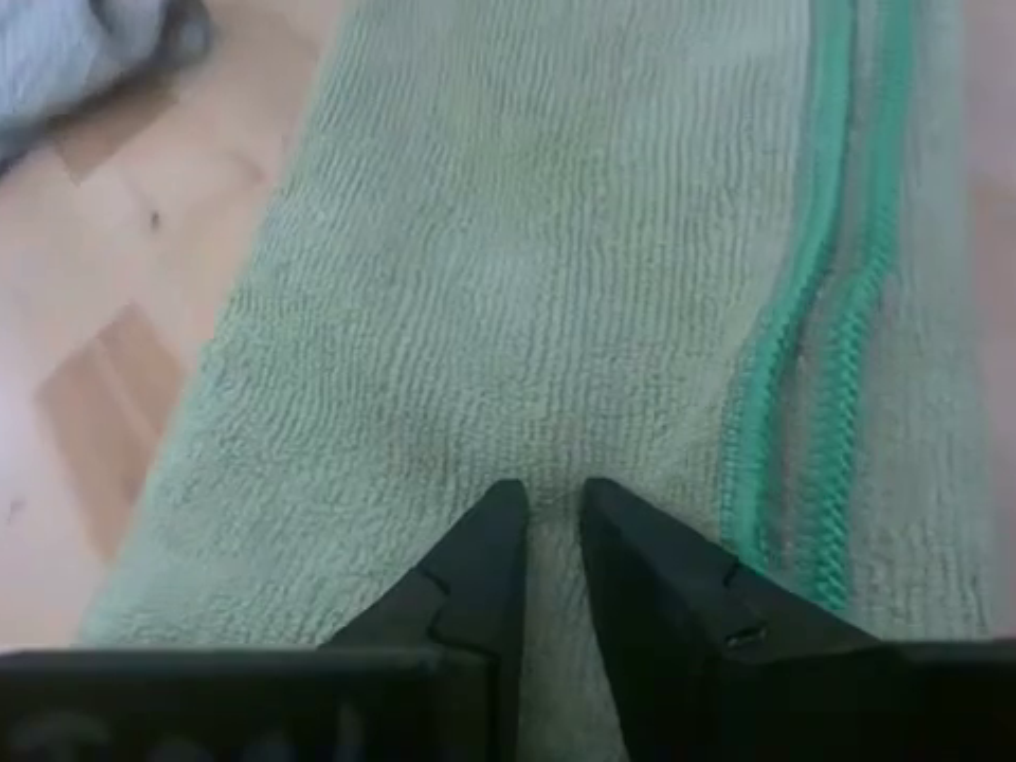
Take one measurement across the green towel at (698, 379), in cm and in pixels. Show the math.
Actual size ≈ 14.2 cm
Edges: (195, 379), (974, 379)
Size in pixels = 974 - 195 = 779 px
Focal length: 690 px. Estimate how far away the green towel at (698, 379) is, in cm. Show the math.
Distance = focal length · actual size / size in pixels = 690 · 14.2 / 779 = 12.6 cm
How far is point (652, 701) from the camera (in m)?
0.075
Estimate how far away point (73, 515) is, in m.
0.161
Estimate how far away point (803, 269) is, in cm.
12.2
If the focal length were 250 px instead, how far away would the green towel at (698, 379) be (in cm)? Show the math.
Distance = focal length · actual size / size in pixels = 250 · 14.2 / 779 = 4.6 cm
